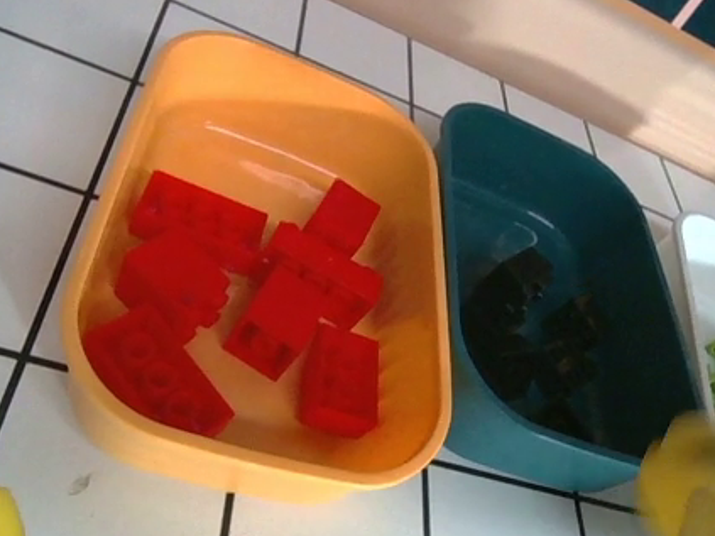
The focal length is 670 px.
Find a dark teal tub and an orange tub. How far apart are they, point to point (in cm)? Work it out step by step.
Dark teal tub: pixel (521, 188), depth ≈ 49.4 cm
Orange tub: pixel (235, 117), depth ≈ 40.4 cm
Difference in the image plane ≈ 19.9 cm
Depth difference = 49.4 - 40.4 = 9.0 cm
Total distance = √(difference in the image plane² + depth difference²) = √(19.9² + 9.0²) = 21.8 cm
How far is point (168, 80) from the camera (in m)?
0.354
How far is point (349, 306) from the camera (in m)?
0.355
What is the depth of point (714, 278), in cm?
53.6
